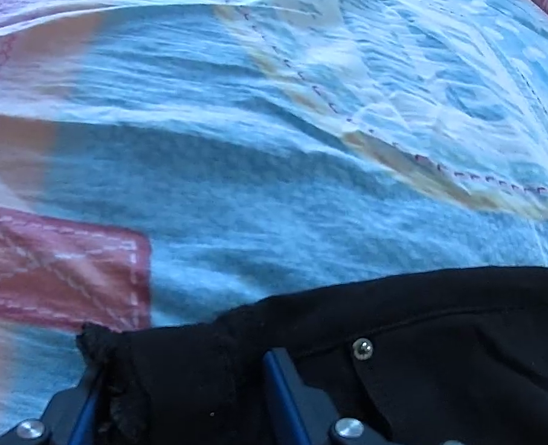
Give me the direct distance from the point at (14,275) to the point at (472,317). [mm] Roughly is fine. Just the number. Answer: 173
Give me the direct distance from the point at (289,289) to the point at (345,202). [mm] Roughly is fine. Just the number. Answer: 49
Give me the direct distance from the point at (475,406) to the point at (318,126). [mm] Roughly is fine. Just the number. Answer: 141
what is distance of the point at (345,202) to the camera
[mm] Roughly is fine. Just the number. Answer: 155
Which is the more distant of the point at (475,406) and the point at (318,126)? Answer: point at (318,126)
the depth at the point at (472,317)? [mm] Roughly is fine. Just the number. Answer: 132
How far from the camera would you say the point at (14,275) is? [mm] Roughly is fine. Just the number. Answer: 101
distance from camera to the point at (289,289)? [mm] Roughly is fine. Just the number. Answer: 128
